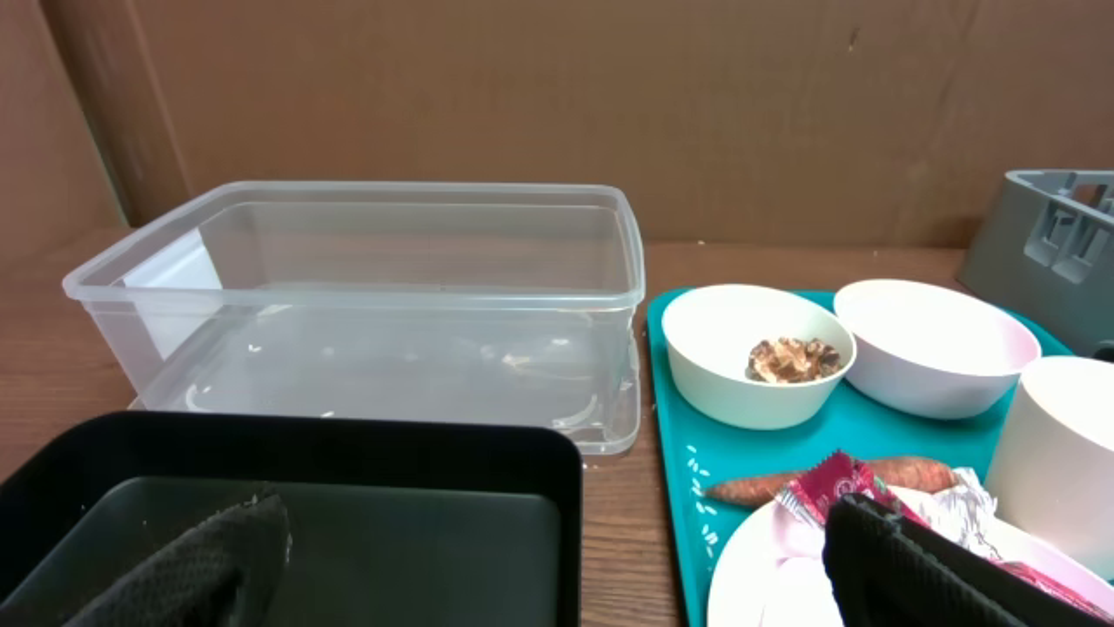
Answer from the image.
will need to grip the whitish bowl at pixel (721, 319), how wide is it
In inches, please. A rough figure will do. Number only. 5
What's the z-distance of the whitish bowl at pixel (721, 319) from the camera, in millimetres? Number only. 407
